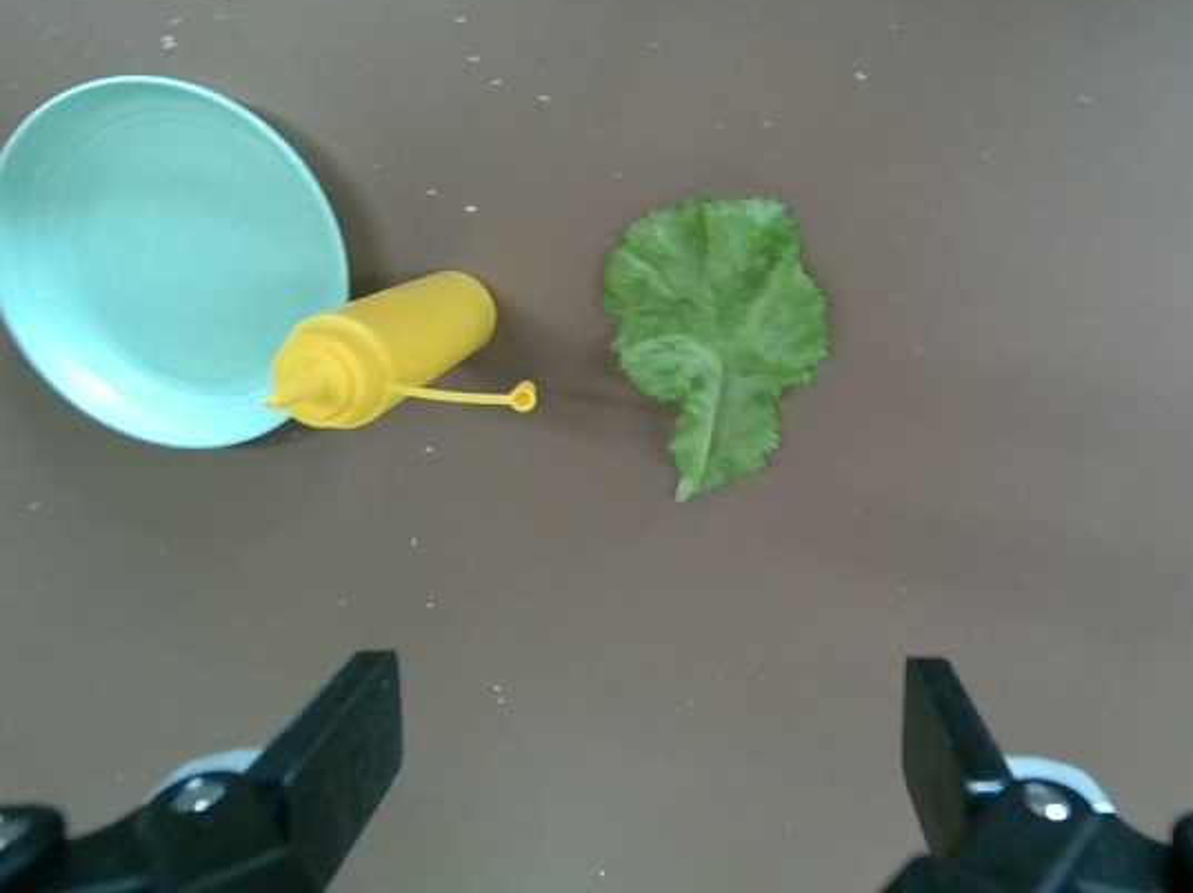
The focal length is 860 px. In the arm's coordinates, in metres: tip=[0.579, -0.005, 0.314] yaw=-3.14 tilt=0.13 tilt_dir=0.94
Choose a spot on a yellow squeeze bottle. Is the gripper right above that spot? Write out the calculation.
Yellow squeeze bottle: at (352, 360)
Going straight down, the gripper lands at: (733, 351)
Offset right in the image ~ -0.140 m
Offset up in the image ~ 0.025 m
Image right, in the arm's axes = (cos(yaw), sin(yaw)) = (cos(-3.14), sin(-3.14)) = (-1.000, -0.002)
Image up, in the arm's axes = (-sin(yaw), cos(yaw)) = (0.002, -1.000)
Move = offset right * image right + offset up * image up = -0.140 * (-1.000, -0.002) + 0.025 * (0.002, -1.000) = (0.140, -0.025) m
Target = tip + move = (0.579, -0.005) + (0.140, -0.025) = (0.719, -0.030) m
Length of the move = sqrt(0.140**2 + (-0.025)**2) = 0.142 m
Lined up (within 0.02 m)? 0.142 >= 0.02, so no
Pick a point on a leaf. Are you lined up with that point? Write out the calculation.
Leaf: at (714, 303)
Going straight down, the gripper lands at: (733, 351)
Offset right in the image ~ -0.009 m
Offset up in the image ~ 0.026 m
Image right, in the arm's axes = (cos(yaw), sin(yaw)) = (cos(-3.14), sin(-3.14)) = (-1.000, -0.002)
Image up, in the arm's axes = (-sin(yaw), cos(yaw)) = (0.002, -1.000)
Move = offset right * image right + offset up * image up = -0.009 * (-1.000, -0.002) + 0.026 * (0.002, -1.000) = (0.009, -0.026) m
Target = tip + move = (0.579, -0.005) + (0.009, -0.026) = (0.588, -0.031) m
Length of the move = sqrt(0.009**2 + (-0.026)**2) = 0.028 m
Lined up (within 0.02 m)? 0.028 >= 0.02, so no
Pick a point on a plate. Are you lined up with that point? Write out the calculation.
Plate: at (169, 236)
Going straight down, the gripper lands at: (733, 351)
Offset right in the image ~ -0.311 m
Offset up in the image ~ 0.064 m
Image right, in the arm's axes = (cos(yaw), sin(yaw)) = (cos(-3.14), sin(-3.14)) = (-1.000, -0.002)
Image up, in the arm's axes = (-sin(yaw), cos(yaw)) = (0.002, -1.000)
Move = offset right * image right + offset up * image up = -0.311 * (-1.000, -0.002) + 0.064 * (0.002, -1.000) = (0.311, -0.063) m
Target = tip + move = (0.579, -0.005) + (0.311, -0.063) = (0.890, -0.068) m
Length of the move = sqrt(0.311**2 + (-0.063)**2) = 0.317 m
Lined up (within 0.02 m)? 0.317 >= 0.02, so no
